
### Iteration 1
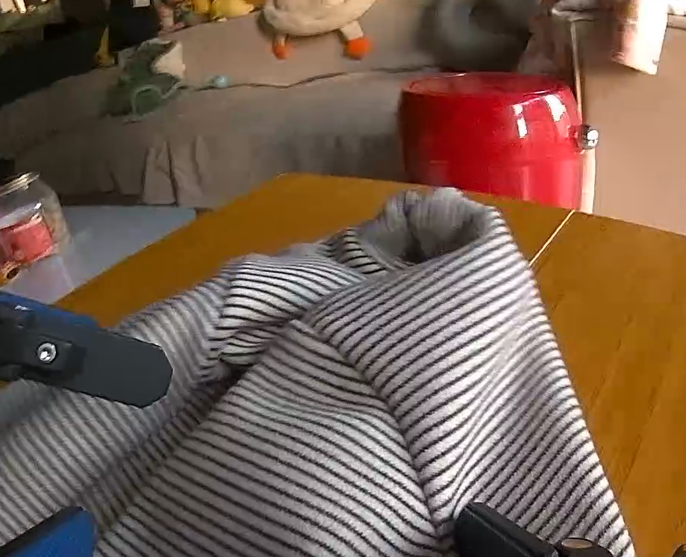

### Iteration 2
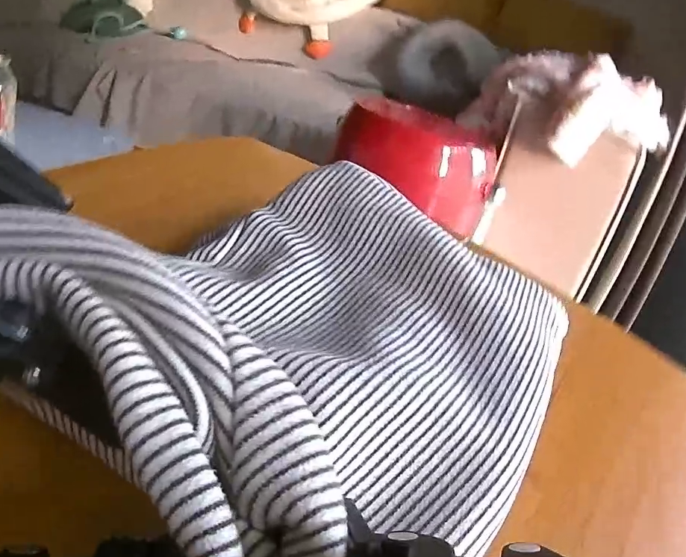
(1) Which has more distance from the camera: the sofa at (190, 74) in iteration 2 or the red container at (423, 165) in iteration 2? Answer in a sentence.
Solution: It would be the sofa.
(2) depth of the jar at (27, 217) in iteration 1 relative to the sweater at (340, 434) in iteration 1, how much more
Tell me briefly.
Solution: About 61 cm further away.
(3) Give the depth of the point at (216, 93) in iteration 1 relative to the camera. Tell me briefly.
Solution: Maybe 175 cm.
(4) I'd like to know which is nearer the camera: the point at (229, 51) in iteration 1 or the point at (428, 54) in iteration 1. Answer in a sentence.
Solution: The closer one is the point at (428, 54) in iteration 1.
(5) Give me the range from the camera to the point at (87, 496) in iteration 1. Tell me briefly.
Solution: 15 cm.
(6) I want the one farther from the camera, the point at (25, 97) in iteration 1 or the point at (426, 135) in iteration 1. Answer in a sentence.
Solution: The point at (25, 97) in iteration 1 is deeper.
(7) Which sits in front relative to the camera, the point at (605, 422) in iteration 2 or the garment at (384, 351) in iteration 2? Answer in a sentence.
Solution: The garment at (384, 351) in iteration 2 is closest.
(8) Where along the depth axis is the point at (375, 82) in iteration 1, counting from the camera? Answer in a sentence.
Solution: I'd say 134 cm.
